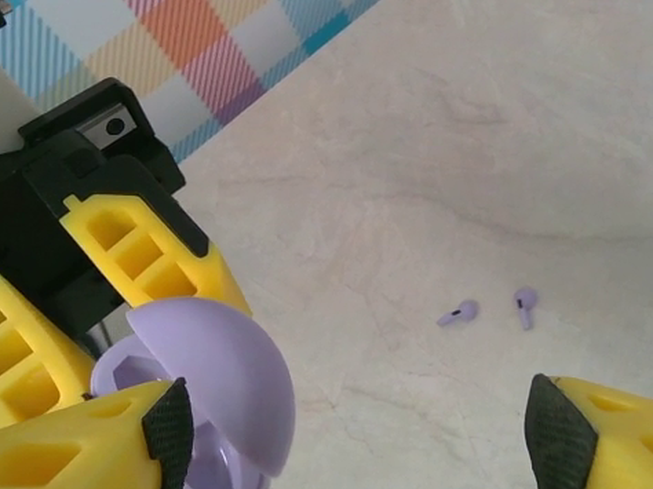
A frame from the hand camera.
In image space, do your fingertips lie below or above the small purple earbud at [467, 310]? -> In the picture, the fingertips are below the small purple earbud at [467, 310].
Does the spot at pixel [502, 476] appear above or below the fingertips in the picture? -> The spot at pixel [502, 476] appears below the fingertips in the picture.
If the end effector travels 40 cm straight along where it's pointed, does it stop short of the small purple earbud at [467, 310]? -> No
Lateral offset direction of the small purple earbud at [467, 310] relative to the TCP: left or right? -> That's right.
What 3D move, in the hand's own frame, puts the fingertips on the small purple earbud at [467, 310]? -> Shift 9.6 cm right, 20.6 cm down and 29.7 cm forward.
